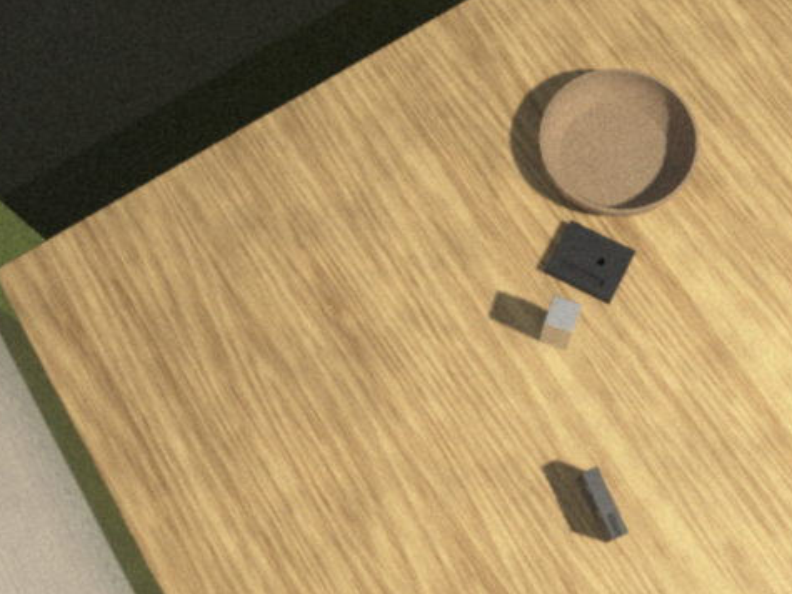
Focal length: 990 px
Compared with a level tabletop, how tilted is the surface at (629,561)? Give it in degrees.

0 deg

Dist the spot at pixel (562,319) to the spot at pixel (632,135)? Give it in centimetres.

22.5 cm

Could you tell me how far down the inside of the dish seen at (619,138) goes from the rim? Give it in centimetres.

3.3 cm

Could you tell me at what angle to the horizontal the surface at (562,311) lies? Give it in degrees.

0 deg

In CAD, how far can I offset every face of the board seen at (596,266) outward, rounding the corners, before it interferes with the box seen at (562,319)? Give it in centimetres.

3.1 cm

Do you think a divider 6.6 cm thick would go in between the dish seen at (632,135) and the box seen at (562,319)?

yes

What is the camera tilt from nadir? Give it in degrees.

18 deg

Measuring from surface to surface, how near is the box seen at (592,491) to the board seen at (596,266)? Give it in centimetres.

15.4 cm

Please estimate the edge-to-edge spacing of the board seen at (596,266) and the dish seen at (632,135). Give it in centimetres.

1.4 cm

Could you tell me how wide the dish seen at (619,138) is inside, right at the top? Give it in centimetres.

14.2 cm

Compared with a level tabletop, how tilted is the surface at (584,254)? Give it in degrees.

0 deg

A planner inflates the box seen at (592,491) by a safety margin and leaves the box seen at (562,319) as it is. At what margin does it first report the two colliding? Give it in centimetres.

11.1 cm

